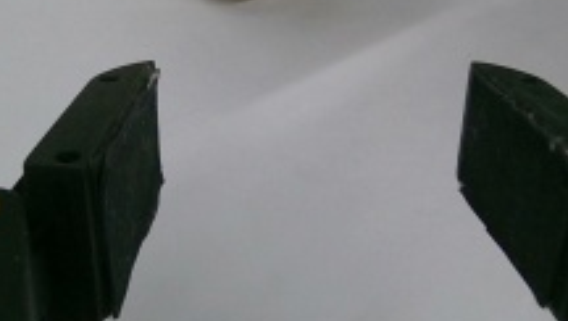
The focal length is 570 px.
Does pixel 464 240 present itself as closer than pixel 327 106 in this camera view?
Yes

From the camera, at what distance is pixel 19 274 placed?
61 millimetres

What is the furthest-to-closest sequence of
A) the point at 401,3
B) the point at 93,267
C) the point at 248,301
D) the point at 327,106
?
the point at 401,3, the point at 327,106, the point at 248,301, the point at 93,267

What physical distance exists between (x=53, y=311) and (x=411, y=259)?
5.88 inches

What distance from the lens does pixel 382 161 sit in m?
0.23

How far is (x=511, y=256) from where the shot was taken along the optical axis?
9.6 centimetres

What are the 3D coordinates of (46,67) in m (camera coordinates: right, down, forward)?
(-0.093, -0.036, 0.218)

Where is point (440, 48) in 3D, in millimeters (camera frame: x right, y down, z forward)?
(75, -54, 273)

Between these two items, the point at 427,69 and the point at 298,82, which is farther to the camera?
the point at 427,69

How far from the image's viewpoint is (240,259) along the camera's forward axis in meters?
0.19

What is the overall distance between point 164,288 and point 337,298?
0.06 meters

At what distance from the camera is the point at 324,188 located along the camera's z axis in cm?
21.5

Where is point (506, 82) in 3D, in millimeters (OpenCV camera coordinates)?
(38, -13, 98)

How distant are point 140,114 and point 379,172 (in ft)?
0.48

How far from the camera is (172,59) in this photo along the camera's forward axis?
0.767ft

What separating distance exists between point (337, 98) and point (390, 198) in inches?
1.94

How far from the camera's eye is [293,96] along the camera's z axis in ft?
0.78

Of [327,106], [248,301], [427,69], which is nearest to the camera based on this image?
[248,301]

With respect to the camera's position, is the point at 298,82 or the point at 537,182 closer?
the point at 537,182

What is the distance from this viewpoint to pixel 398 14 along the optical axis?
0.28m

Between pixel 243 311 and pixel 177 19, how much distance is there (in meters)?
0.13

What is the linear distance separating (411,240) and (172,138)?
95 mm

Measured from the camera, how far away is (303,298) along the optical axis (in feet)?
0.62
